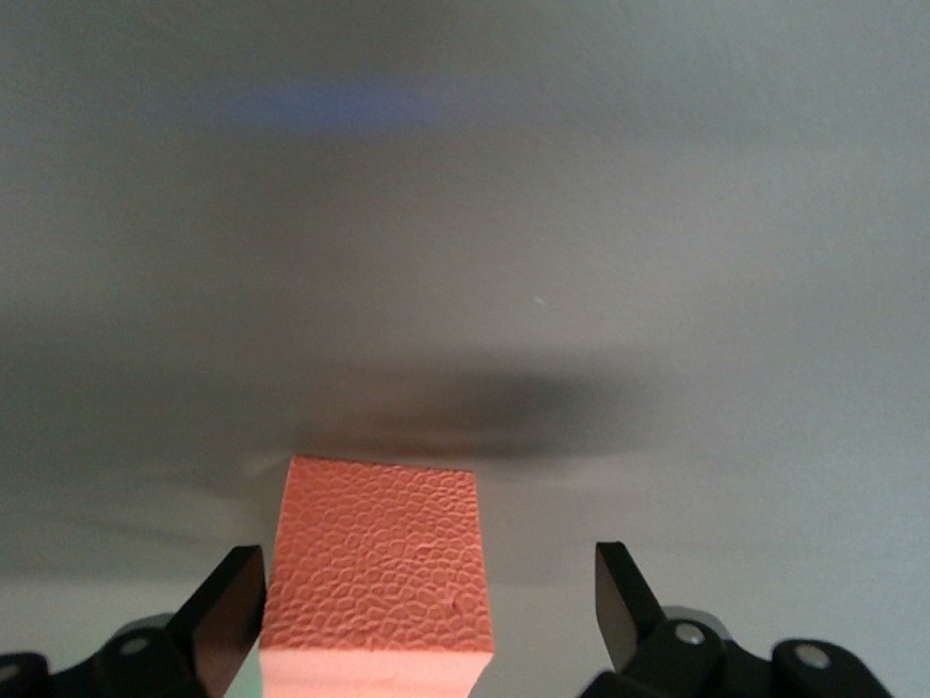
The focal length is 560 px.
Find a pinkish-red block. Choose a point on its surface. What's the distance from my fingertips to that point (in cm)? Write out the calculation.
Where the fingertips would meet: at (431, 556), depth: about 16.4 cm
Pinkish-red block: at (379, 611), depth: about 13.6 cm
Ahead = object depth - fingertip depth = 13.6 - 16.4 = -2.8 cm
Right of the fingertips: about -1.1 cm
Down from the fingertips: about 0.3 cm
Distance = sqrt(ahead^2 + right^2 + down^2) = sqrt((-2.8)^2 + (-1.1)^2 + 0.3^2) = 3.0 cm
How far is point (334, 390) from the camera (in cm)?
15.6
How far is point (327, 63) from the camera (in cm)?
10.6
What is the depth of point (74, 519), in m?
0.180
